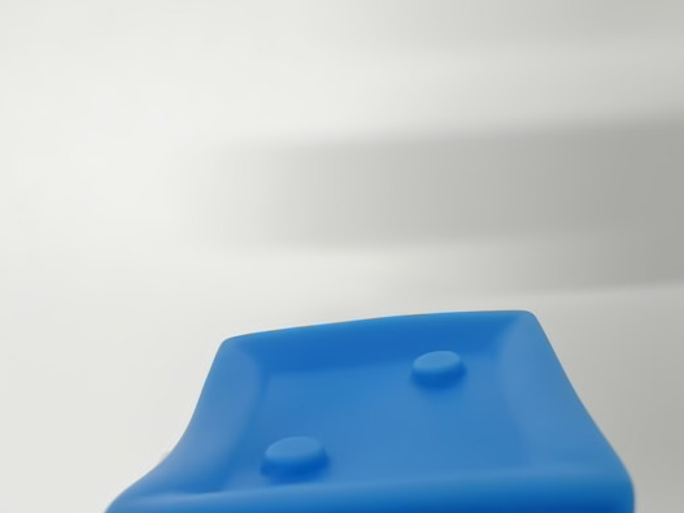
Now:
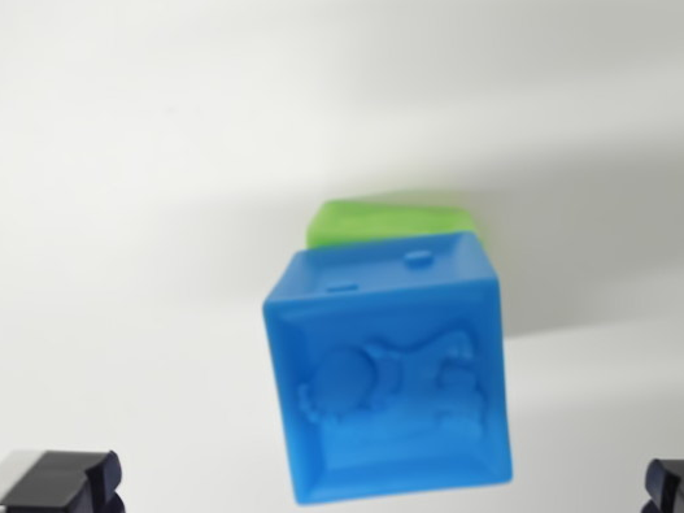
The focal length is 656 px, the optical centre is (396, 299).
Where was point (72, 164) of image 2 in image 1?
[78, 366]
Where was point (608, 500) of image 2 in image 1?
out of view
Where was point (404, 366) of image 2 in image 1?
out of view
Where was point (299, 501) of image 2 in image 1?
out of view
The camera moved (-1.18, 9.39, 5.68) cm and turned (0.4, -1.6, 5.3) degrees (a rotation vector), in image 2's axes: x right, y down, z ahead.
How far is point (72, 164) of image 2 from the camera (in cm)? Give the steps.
In image 1: (78, 366)
Lens distortion: small
With the camera's turn undone = (78, 366) rotated by (-0.4, 1.6, -5.3) degrees = (108, 398)
Shift in y = 398 - 164 = 234 px
Pixels from centre = 398 - 299 = 99 px
Depth = (focal length * move down - pixels from centre * move ahead) / shift = (656 * 9.39 - 99 * 5.68) / 234 = (6159.84 - 562.32) / 234 = 5597.52 / 234 = 23.9 cm
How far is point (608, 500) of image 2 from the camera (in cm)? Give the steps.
In image 1: out of view, so can't triangulate
Depth by eye: about 28.1 cm
